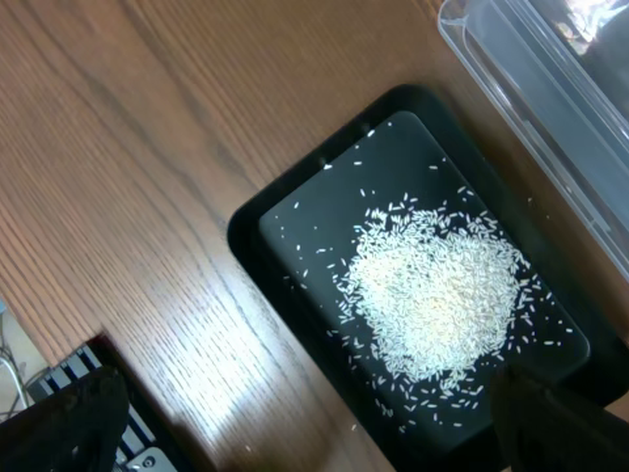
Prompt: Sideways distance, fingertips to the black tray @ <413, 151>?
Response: right by 8.7 cm

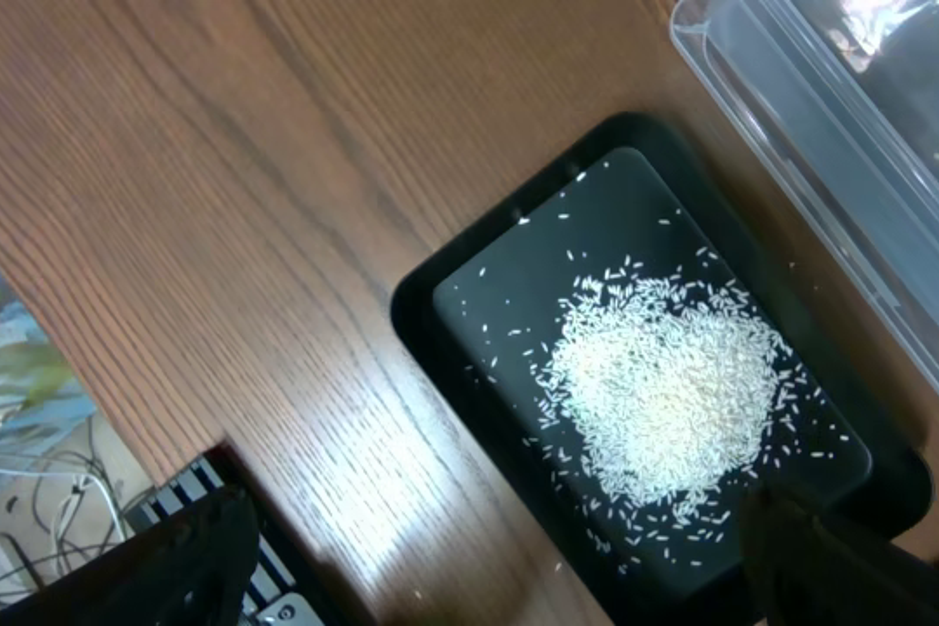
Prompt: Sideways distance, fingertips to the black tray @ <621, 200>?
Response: right by 7.8 cm

